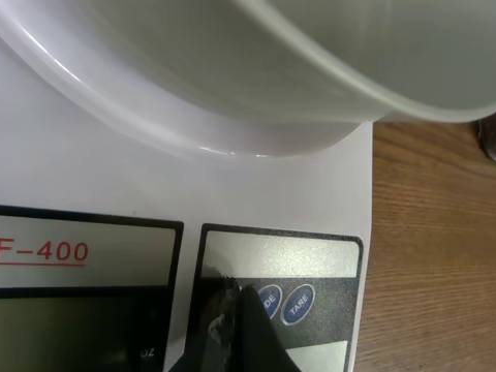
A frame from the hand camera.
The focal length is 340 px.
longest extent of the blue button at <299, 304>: 0.6 in
